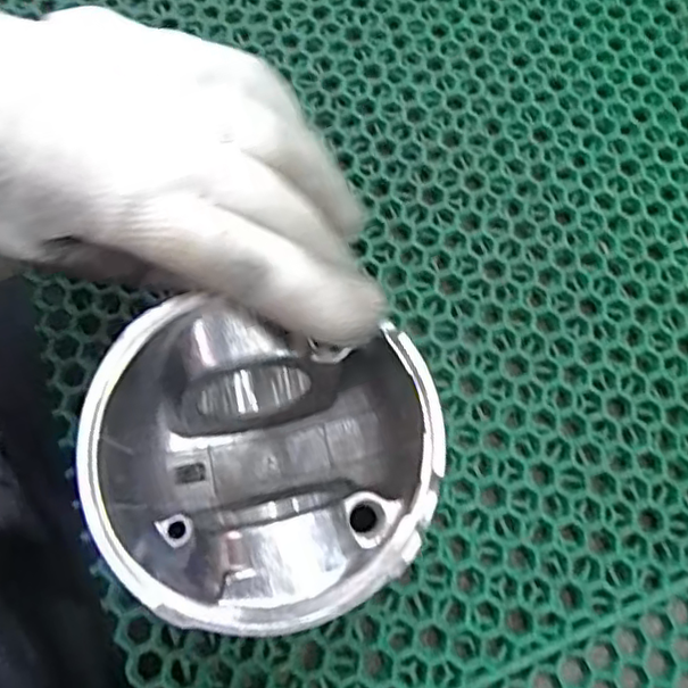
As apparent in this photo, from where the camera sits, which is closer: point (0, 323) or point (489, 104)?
point (489, 104)

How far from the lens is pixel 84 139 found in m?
0.187

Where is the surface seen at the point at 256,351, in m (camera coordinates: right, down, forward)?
(-0.025, 0.001, 0.199)

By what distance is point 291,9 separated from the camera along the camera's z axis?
1.066 feet

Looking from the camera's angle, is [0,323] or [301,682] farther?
[0,323]

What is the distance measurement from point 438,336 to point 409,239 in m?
0.045

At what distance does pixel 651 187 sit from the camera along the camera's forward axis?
0.313 m

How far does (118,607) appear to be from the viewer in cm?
25.4

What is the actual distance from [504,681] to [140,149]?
0.713 feet

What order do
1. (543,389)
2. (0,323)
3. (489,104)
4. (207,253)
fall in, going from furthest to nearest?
(0,323), (489,104), (543,389), (207,253)

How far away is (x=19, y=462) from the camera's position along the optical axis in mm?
416

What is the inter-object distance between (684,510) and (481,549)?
80 millimetres

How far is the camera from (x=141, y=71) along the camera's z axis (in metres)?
0.199

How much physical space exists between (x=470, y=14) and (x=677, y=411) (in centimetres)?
21.0

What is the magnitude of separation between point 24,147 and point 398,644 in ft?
0.678

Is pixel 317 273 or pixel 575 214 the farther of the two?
pixel 575 214

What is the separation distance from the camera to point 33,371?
0.447 metres

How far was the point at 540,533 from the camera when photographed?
27.3cm

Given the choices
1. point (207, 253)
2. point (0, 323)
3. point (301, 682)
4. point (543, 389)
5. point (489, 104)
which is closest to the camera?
point (207, 253)

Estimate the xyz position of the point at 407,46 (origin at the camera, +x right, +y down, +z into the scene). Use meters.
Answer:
(0.031, -0.148, 0.323)

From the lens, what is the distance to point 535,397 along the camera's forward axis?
0.930ft

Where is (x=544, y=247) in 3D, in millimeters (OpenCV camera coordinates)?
(88, -44, 301)

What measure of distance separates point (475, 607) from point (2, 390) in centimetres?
32.2
